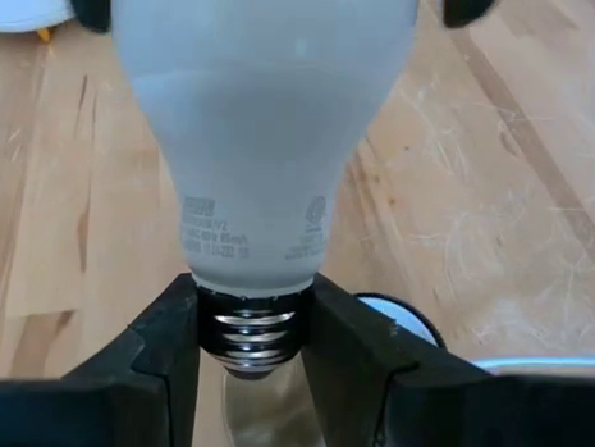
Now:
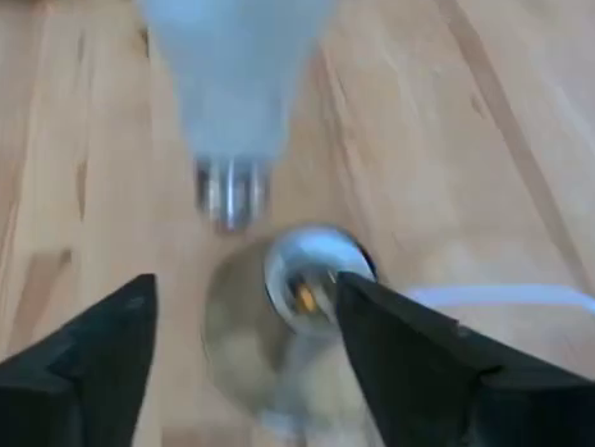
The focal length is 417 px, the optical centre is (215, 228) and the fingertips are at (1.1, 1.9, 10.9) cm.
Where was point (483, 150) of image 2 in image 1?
[520, 192]
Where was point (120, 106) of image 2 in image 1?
[126, 152]
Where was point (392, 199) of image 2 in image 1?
[427, 247]
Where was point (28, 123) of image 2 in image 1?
[26, 168]
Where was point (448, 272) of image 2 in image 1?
[497, 328]
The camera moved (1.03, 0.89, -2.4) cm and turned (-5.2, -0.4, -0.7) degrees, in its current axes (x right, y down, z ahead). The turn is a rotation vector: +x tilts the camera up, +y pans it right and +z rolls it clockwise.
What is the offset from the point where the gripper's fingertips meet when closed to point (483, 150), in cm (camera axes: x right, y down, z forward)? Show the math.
Match in image 1: (520, 192)
Lens distortion: small
Without the rotation = (520, 192) rotated by (5.2, 0.4, 0.7) degrees = (529, 157)
Disparity in x = 529 − 483 = 46 px
Pixels from centre = 529 − 215 = 314 px
Depth = (focal length × move right − pixels from centre × move ahead) ÷ disparity = (417 × 1.03 − 314 × (-2.4)) ÷ 46 = (429.51 − (-753.6)) ÷ 46 = 1183.11 ÷ 46 = 25.7 cm
Right of the camera ≈ 16.7 cm
Down from the camera ≈ -4.9 cm
From the fingertips = (right, down, depth) − fingertips = (16.7, -4.9, 25.7) − (1.1, 1.9, 10.9) = (15.6, -6.8, 14.8) cm
Would the fingertips close on that exact spot? no
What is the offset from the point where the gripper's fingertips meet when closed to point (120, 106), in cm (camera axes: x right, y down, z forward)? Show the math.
Match in image 1: (126, 152)
Lens distortion: small
Without the rotation = (126, 152) rotated by (5.2, 0.4, 0.7) degrees = (128, 111)
Disparity in x = 128 − 120 = 8 px, too small to triangulate
Estimated depth ≈ 29.8 cm
Right of the camera = (x − centre x) × depth ÷ focal length = (120 − 215) × 29.8 ÷ 417 = -6.8 cm
Down from the camera = (y − centre y) × depth ÷ focal length = (106 − 228) × 29.8 ÷ 417 = -8.7 cm
From the fingertips = (right, down, depth) − fingertips = (-6.8, -8.7, 29.8) − (1.1, 1.9, 10.9) = (-7.9, -10.6, 18.9) cm
Would the fingertips close on that exact spot? no
